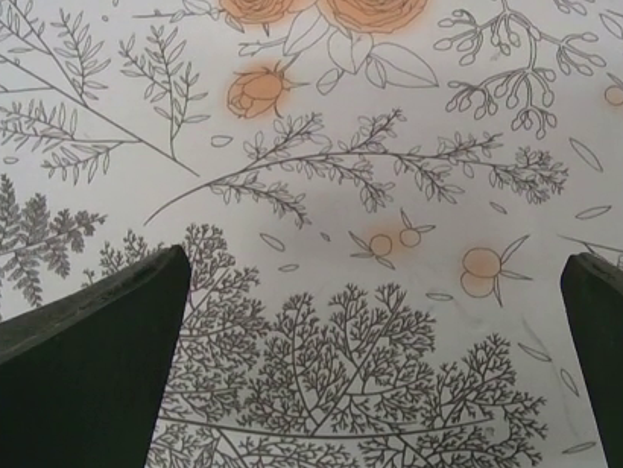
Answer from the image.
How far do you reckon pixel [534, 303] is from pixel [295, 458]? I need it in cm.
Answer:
8.0cm.
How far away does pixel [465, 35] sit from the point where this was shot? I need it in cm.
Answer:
19.2cm.
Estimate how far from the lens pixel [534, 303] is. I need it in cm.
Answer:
16.8cm.
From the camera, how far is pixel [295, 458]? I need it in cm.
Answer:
17.0cm.
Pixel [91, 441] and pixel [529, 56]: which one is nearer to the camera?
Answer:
Pixel [91, 441].
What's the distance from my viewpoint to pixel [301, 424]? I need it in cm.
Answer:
17.2cm.
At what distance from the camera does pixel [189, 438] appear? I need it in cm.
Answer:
17.6cm.
